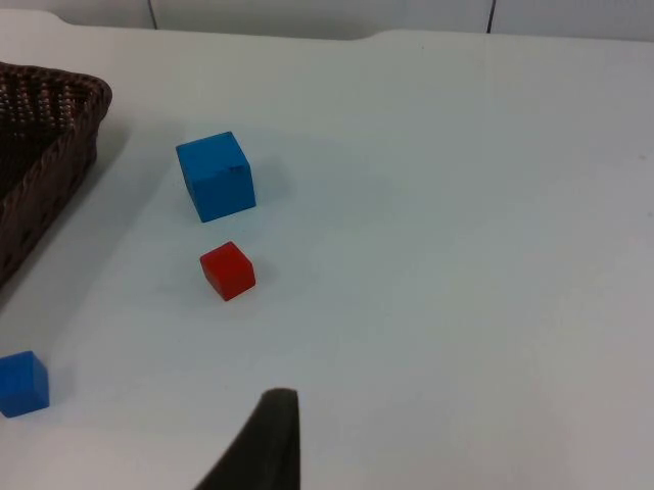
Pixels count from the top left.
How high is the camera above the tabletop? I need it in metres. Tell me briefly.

It's 0.381 m up.

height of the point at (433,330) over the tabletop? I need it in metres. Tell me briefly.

It's 0.000 m up.

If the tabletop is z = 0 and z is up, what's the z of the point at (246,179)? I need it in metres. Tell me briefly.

Its height is 0.035 m.

